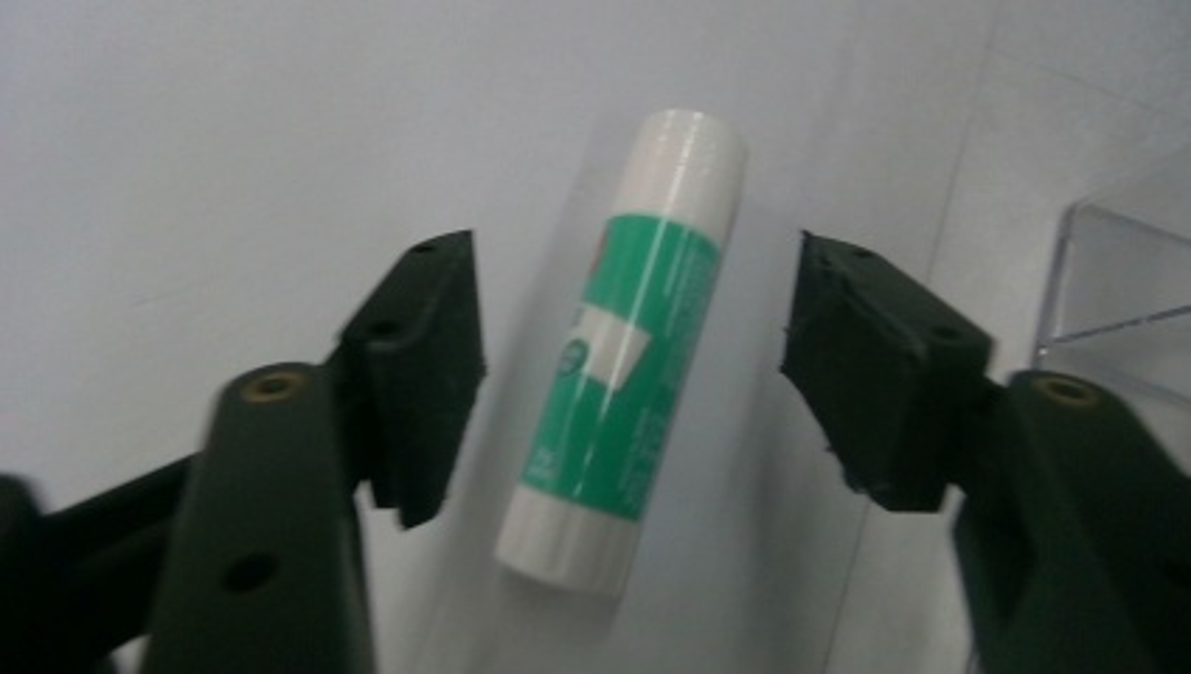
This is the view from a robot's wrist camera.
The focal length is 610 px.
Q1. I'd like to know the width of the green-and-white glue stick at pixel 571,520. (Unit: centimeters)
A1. 2.3 centimeters.

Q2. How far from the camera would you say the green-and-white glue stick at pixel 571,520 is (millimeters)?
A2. 107 millimeters.

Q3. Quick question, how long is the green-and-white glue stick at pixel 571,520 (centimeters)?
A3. 9.5 centimeters.

